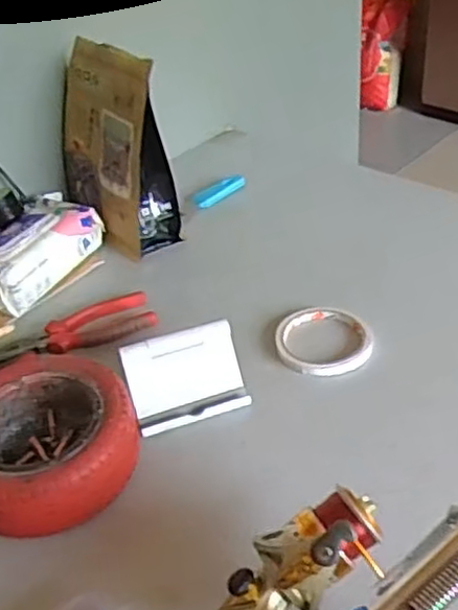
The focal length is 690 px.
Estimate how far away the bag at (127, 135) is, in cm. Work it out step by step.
Edges: (91, 40), (133, 258)
Real size: about 25.3 cm
Size in the image = sqrt((133 - 91)^2 + (258 - 40)^2) = 222 px
Depth = focal length * real size / size in the image = 690 * 25.3 / 222 = 78.6 cm
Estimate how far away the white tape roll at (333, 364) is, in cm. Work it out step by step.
Edges: (274, 341), (374, 341)
Real size: about 9.8 cm
Size in the image = 374 - 274 = 100 px
Depth = focal length * real size / size in the image = 690 * 9.8 / 100 = 67.6 cm
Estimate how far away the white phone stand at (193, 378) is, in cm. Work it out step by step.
Edges: (129, 394), (238, 362)
Real size: about 10.0 cm
Size in the image = sqrt((238 - 129)^2 + (394 - 362)^2) = 114 px
Depth = focal length * real size / size in the image = 690 * 10.0 / 114 = 60.5 cm
